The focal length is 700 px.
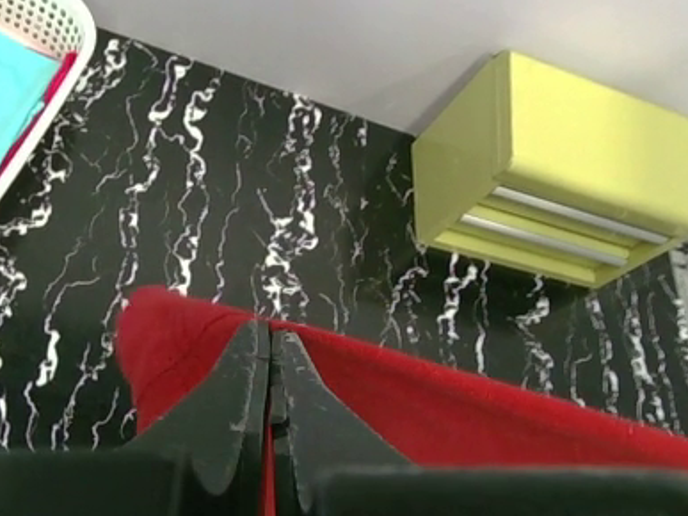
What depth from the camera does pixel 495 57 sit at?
791mm

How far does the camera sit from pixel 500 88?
29.61 inches

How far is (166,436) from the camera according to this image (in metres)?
0.085

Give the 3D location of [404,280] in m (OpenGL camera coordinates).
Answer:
(0.069, -0.026, -0.818)

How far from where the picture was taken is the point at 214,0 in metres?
0.742

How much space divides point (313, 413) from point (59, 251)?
24.20 inches

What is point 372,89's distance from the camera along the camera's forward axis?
0.856 metres

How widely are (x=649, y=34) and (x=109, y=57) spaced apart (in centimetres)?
59.3

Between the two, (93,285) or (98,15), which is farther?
(98,15)

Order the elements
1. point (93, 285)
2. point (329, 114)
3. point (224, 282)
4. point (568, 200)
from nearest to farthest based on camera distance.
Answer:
point (93, 285)
point (224, 282)
point (568, 200)
point (329, 114)

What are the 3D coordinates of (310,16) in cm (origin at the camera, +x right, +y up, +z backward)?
(-3.8, 26.5, -75.8)

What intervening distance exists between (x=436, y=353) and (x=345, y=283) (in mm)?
129

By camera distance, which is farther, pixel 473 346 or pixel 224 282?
pixel 473 346

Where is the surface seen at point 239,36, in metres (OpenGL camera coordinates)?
(-0.121, 0.254, -0.785)

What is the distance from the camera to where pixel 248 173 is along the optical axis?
2.573ft

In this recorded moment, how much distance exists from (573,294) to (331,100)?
402 mm

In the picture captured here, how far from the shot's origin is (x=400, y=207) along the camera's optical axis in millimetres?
865

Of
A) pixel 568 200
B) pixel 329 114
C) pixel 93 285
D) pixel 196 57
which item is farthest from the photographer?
pixel 329 114

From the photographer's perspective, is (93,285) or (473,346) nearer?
(93,285)

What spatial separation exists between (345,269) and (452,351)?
0.504 ft

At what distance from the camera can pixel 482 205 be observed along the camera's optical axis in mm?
788

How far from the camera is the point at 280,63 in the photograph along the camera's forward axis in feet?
2.692

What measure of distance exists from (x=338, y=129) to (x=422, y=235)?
172 millimetres
